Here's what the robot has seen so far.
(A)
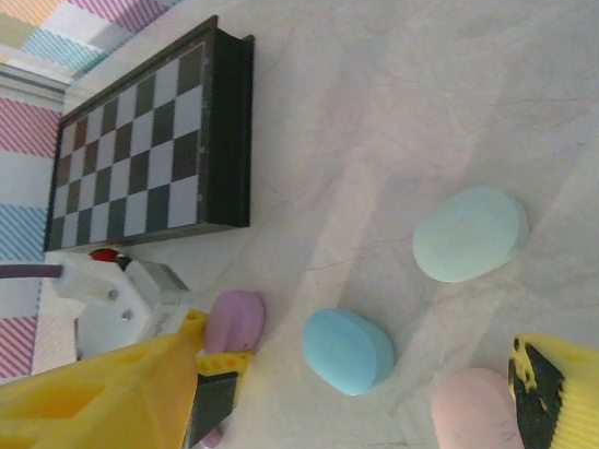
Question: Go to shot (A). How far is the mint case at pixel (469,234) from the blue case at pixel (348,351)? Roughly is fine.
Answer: 10 cm

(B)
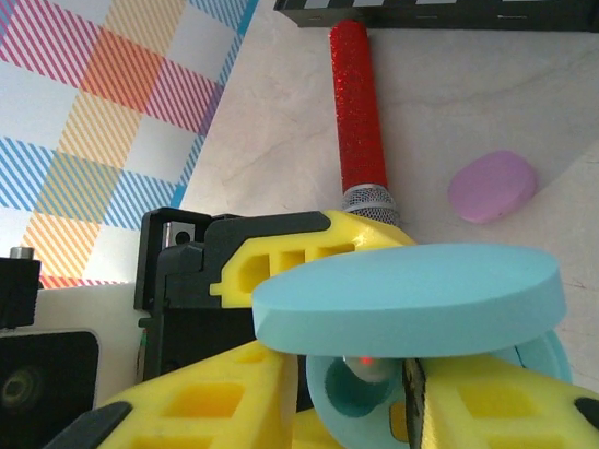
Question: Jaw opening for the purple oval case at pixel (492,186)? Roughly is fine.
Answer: 6 cm

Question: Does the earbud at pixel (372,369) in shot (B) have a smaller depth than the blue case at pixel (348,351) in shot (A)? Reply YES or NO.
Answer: YES

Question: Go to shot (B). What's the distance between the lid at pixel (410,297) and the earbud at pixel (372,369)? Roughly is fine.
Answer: 4 cm

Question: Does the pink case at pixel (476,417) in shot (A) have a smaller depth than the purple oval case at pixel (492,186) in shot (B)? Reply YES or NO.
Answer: YES

